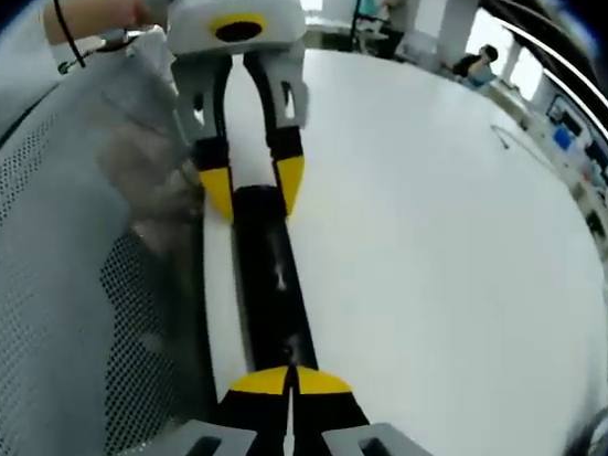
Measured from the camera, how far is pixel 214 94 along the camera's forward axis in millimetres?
130

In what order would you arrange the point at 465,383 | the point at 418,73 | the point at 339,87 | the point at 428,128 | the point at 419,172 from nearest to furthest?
the point at 465,383
the point at 419,172
the point at 428,128
the point at 339,87
the point at 418,73

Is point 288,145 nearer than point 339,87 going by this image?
Yes

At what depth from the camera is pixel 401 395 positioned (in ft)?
0.389

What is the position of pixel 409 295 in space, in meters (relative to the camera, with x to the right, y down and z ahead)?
(0.083, 0.050, 0.161)

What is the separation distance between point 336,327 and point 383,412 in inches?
2.80

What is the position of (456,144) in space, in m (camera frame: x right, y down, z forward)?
(0.255, -0.147, 0.312)

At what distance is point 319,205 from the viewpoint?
0.659ft

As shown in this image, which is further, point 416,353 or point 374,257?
point 374,257

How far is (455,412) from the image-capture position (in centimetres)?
10.7

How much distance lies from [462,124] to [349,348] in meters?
0.499

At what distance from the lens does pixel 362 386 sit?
0.401 feet

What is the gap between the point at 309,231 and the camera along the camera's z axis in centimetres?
18.5

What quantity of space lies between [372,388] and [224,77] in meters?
0.231

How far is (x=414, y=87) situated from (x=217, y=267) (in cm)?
58.7

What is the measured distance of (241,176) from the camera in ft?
0.704

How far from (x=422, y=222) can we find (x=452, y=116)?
1.224ft

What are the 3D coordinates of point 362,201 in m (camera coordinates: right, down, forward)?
(0.054, -0.025, 0.209)

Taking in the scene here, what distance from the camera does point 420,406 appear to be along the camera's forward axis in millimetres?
113

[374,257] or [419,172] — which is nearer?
[374,257]

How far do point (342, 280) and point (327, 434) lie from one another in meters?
0.124

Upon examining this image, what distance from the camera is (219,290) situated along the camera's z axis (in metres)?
0.150

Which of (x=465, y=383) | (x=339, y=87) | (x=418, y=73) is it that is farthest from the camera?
(x=418, y=73)
